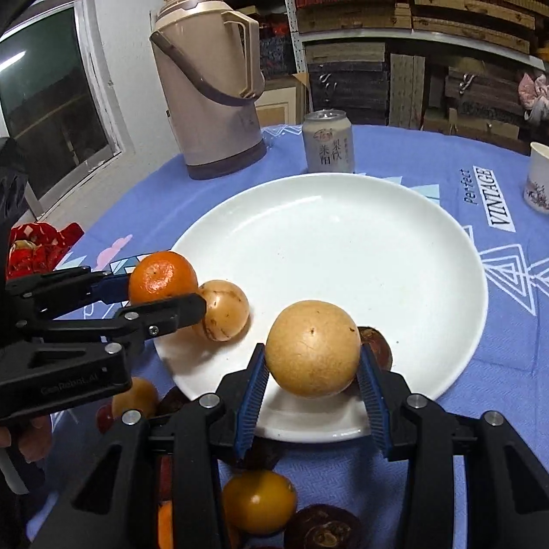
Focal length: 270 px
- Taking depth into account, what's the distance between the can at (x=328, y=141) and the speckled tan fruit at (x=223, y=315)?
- 24.5 centimetres
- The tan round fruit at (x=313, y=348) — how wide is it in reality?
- 3.9 centimetres
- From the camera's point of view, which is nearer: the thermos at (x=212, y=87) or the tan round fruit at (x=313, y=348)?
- The tan round fruit
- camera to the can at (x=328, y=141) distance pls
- 29.0 centimetres
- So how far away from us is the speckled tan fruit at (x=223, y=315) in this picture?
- 16.1 centimetres
